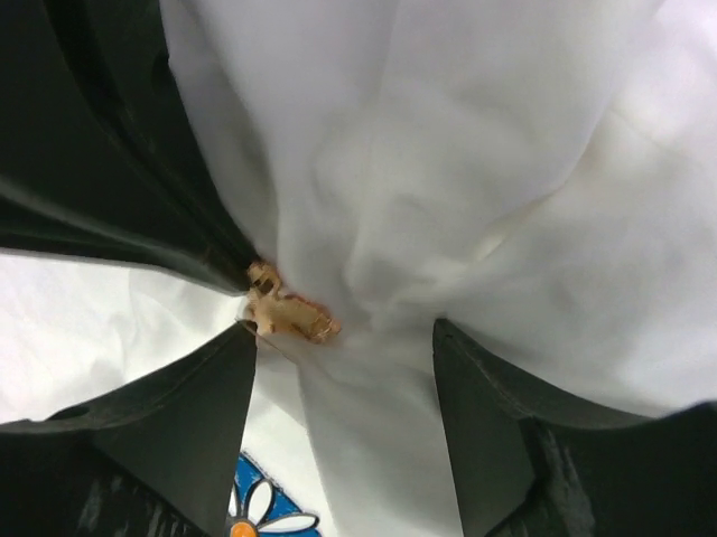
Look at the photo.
1. So how far away from us is pixel <519, 219> in this picture in inches? Round it. Leave out the unit.
4
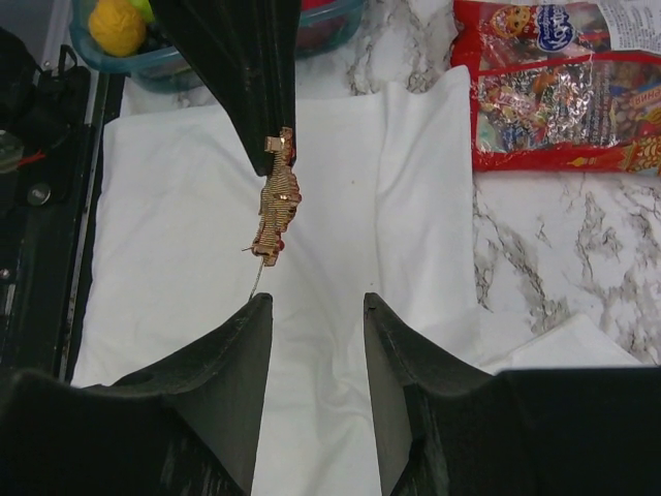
2. So how far away from us is pixel <5, 174> in this picture in inches? Round it. Leave out the unit.
20
